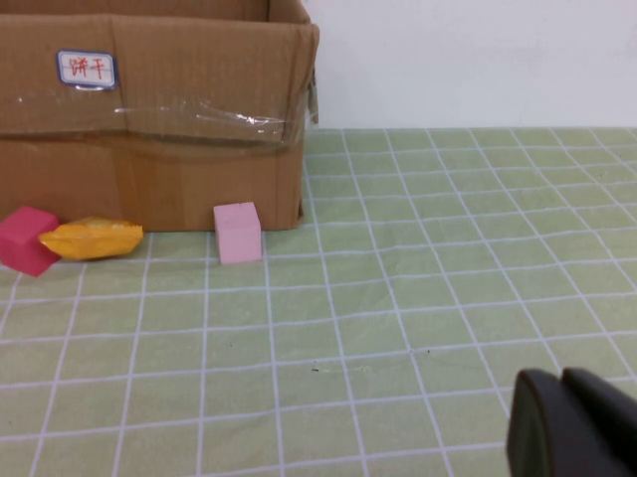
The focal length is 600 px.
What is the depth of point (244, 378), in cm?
43.5
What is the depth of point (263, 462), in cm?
38.6
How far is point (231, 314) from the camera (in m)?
0.483
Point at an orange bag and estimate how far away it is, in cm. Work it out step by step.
Position in the image: (94, 238)
Opposite edges: (88, 218), (94, 258)
Apparent span = √((94 - 88)² + (258 - 218)²) = 40 px
True span ≈ 3.6 cm
Depth = focal length · true span / apparent span = 600 · 3.6 / 40 = 54.0 cm
